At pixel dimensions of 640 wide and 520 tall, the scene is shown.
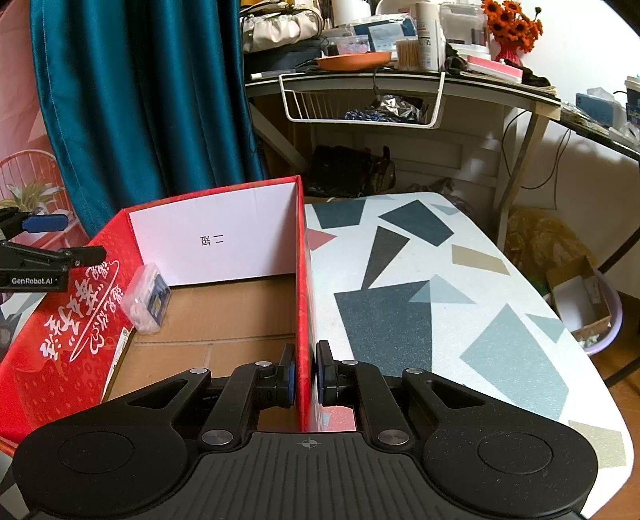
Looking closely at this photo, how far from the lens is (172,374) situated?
0.862ft

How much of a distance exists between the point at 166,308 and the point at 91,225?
0.394 m

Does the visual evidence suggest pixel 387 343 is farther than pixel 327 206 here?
No

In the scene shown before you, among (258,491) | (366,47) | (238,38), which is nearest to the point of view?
(258,491)

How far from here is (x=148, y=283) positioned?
12.03 inches

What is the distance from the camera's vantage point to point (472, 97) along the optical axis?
396mm

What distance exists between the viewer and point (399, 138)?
3.191ft

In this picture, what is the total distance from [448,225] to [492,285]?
0.495ft

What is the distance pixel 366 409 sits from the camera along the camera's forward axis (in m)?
0.066

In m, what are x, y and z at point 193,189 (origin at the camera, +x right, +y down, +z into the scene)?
(-0.229, -0.181, 0.550)

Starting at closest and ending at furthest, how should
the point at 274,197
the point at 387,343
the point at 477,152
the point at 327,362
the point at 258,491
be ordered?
1. the point at 258,491
2. the point at 327,362
3. the point at 387,343
4. the point at 274,197
5. the point at 477,152

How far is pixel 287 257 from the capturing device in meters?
0.343

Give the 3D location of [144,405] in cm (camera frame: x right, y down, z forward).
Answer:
(-4.5, 3.4, 6.8)

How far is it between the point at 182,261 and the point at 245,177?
16.45 inches

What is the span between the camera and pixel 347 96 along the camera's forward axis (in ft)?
1.910

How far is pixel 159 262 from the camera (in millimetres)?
342

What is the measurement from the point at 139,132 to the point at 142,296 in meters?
0.356

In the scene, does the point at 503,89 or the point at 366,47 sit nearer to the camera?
the point at 503,89

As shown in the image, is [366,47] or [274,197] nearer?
[274,197]

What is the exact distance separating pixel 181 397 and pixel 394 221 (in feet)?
1.461

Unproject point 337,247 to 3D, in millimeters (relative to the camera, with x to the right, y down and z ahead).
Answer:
(40, -45, 417)

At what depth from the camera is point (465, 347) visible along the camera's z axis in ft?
0.848

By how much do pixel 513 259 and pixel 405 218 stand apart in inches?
21.61
